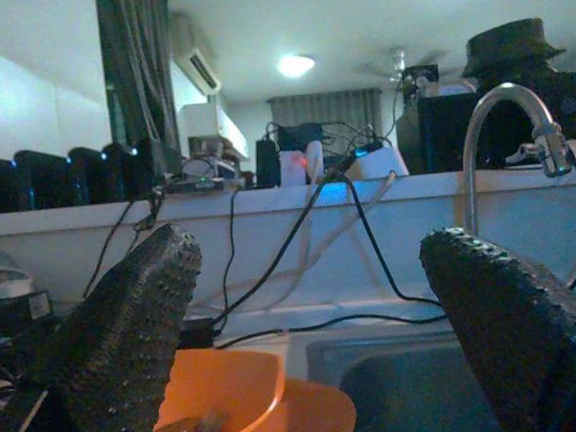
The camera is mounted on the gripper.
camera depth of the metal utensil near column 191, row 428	34.9 cm
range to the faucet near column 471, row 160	55.5 cm
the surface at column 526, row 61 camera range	72.8 cm
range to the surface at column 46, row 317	60.6 cm
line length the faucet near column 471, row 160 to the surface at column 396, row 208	12.6 cm
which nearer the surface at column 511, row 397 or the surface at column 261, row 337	the surface at column 511, row 397
